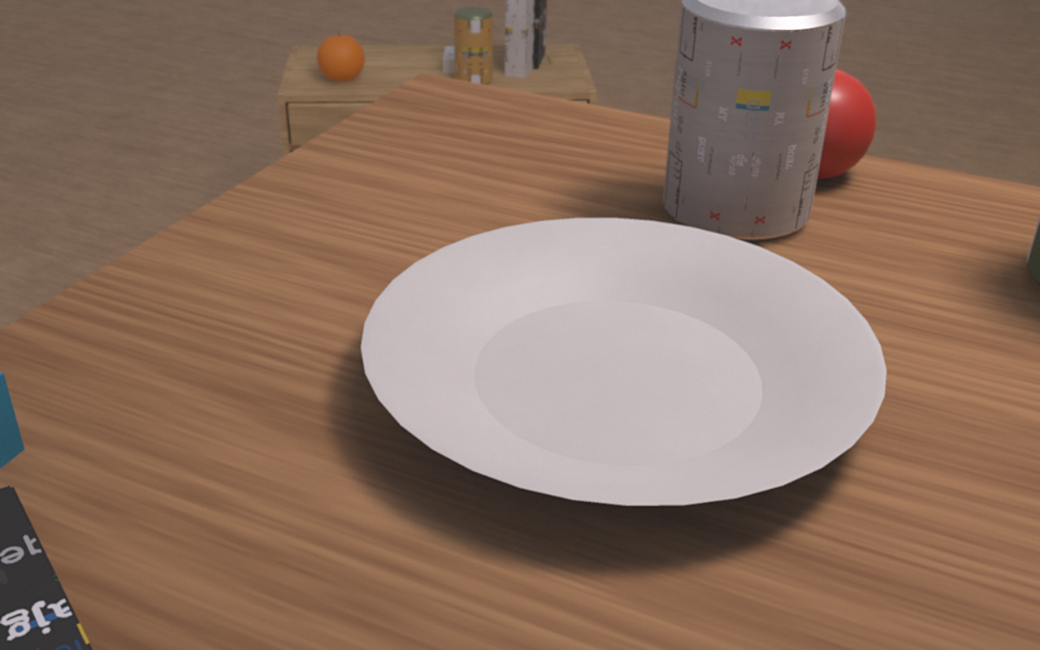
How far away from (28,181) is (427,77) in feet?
7.181

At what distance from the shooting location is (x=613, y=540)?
365 millimetres

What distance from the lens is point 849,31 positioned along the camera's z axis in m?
3.713

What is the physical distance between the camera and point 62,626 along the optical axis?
1.025 feet

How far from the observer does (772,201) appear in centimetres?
52.8

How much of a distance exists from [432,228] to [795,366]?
0.198 m

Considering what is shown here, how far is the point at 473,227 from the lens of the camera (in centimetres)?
55.2

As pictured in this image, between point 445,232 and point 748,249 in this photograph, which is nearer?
point 748,249

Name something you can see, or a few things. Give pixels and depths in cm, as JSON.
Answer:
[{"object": "can", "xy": [750, 114], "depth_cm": 50.5}]

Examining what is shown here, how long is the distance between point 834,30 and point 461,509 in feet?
0.909

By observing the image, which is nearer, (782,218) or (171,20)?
(782,218)

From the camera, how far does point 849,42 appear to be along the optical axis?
11.848ft

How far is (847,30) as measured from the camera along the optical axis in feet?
12.205

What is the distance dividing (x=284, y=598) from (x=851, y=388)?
0.212 metres

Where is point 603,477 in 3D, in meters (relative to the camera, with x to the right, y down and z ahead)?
(0.028, 0.051, 0.377)

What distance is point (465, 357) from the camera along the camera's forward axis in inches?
17.46

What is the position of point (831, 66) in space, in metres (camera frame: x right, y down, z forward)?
(0.141, -0.117, 0.508)

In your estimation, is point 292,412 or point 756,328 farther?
point 756,328
